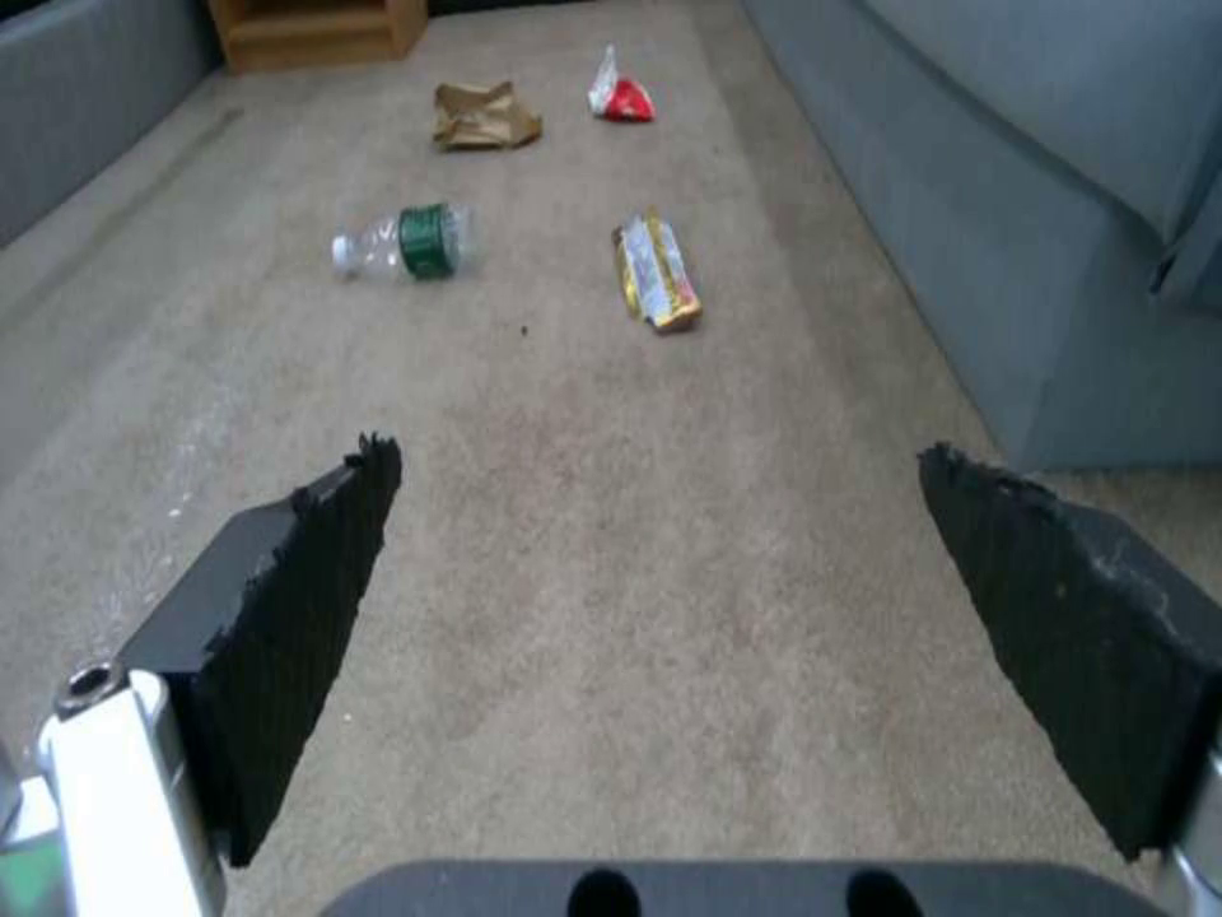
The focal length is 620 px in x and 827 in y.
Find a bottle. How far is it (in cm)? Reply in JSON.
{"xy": [427, 243], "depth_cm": 74.0}
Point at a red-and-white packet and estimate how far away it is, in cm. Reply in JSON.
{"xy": [618, 99], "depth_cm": 106.5}
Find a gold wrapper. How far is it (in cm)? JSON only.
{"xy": [660, 294], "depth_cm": 68.1}
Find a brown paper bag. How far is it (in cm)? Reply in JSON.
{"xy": [477, 119], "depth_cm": 101.6}
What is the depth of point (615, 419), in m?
0.585
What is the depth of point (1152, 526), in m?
0.471
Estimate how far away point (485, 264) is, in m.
0.788
